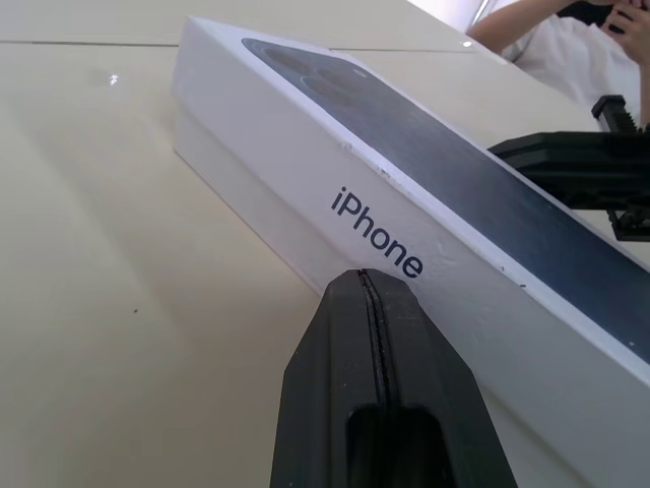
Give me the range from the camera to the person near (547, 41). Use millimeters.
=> The camera is 865 mm from the person near (547, 41).
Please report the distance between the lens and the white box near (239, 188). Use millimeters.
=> The camera is 125 mm from the white box near (239, 188).
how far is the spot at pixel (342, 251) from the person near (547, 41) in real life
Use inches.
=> Approximately 39.9 in.
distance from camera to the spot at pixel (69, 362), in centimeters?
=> It's 8.9 cm away.
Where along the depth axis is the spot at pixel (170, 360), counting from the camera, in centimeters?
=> Looks like 9.6 cm.
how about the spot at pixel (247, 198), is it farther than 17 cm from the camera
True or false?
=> False.
